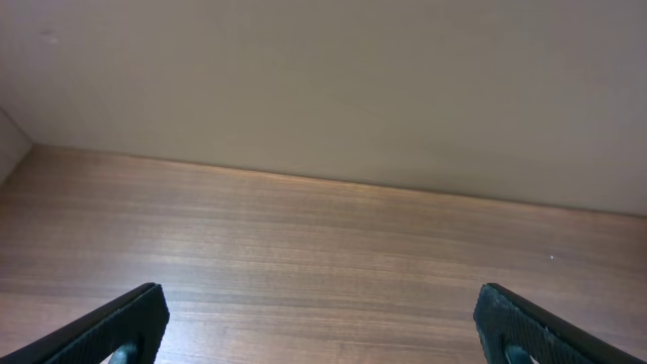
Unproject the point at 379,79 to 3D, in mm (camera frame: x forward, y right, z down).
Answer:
(439, 74, -139)

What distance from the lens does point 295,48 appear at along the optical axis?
0.414 m

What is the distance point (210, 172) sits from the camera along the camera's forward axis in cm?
63.5

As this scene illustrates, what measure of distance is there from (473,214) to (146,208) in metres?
0.594

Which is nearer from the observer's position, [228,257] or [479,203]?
[228,257]

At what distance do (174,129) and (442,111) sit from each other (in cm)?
44.7

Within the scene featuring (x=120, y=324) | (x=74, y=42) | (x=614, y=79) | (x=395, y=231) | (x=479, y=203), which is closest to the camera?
(x=120, y=324)

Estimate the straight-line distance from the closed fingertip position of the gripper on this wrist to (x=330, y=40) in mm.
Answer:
369

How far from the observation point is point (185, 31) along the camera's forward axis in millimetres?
411

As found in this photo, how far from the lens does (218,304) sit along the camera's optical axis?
0.492 m

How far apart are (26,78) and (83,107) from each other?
0.264 feet

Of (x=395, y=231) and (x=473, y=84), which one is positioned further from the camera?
(x=395, y=231)

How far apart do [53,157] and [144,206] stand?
9.40 inches

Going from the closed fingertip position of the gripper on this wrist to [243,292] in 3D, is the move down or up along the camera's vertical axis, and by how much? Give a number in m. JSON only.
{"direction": "down", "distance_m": 0.135}

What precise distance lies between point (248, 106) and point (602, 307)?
2.110ft

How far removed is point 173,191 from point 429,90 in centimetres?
47.2

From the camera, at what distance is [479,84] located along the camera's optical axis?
1.401ft

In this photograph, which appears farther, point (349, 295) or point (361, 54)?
point (349, 295)

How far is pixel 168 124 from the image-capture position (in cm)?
56.6

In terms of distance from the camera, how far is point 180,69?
0.465 metres

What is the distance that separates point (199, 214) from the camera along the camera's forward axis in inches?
22.85

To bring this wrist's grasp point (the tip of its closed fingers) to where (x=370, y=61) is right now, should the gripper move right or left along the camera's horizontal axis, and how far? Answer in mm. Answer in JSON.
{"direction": "right", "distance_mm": 60}

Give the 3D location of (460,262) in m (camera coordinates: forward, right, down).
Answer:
(0.550, 0.229, 0.133)

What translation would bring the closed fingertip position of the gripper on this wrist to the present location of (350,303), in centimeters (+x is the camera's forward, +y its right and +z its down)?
(40.6, 4.1, 15.1)

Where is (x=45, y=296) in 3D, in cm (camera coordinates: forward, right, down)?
(48.7, -41.8, 17.0)

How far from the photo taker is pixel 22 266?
512 mm

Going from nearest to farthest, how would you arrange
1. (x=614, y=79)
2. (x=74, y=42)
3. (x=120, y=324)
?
(x=120, y=324) < (x=614, y=79) < (x=74, y=42)
